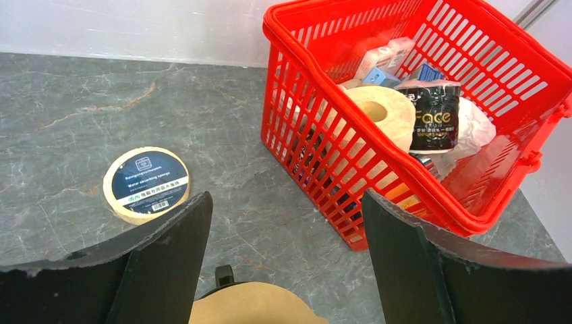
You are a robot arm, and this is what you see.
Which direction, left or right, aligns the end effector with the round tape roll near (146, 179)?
Left.
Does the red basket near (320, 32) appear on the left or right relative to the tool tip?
Right.
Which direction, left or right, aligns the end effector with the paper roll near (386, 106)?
Right.
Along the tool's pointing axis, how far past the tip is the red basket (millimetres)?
322 millimeters.
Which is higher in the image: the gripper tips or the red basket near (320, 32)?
The red basket near (320, 32).
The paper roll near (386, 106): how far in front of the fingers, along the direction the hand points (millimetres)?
212 millimeters.
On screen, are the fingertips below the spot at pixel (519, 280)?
No.
